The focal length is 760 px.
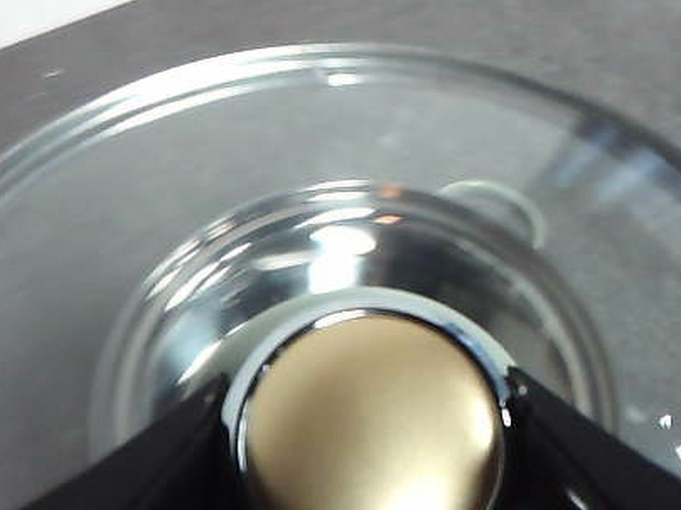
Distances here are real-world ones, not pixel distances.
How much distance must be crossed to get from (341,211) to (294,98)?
274 mm

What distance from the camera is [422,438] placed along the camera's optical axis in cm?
10.5

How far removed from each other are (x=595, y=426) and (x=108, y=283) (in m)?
0.485

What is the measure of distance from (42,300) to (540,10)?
0.540 m

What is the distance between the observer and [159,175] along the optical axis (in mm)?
607

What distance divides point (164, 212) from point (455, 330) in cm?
49.7

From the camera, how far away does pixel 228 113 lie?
0.651 meters

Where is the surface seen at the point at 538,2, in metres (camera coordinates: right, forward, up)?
(0.201, 0.770, 0.258)

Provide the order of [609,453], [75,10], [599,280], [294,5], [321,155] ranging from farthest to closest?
1. [294,5]
2. [75,10]
3. [321,155]
4. [599,280]
5. [609,453]

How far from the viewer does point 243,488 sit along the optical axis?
10.3 cm

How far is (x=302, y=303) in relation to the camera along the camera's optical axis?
0.116 metres

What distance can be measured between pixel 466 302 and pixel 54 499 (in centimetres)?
34.1

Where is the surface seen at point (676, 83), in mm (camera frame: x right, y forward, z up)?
(314, 703, 161)

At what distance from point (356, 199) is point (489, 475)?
0.323m

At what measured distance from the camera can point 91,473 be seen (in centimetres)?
9.5

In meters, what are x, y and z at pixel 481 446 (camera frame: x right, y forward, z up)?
(0.019, 0.105, -0.026)

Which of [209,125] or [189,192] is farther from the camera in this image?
[209,125]

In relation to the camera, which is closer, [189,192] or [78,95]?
[189,192]

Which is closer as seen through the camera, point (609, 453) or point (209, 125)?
point (609, 453)

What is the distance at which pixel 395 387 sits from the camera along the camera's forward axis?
0.108 metres

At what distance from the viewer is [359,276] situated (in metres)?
0.422

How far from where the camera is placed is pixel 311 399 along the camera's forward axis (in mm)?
107

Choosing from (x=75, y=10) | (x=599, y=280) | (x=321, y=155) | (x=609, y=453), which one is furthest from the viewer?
(x=75, y=10)
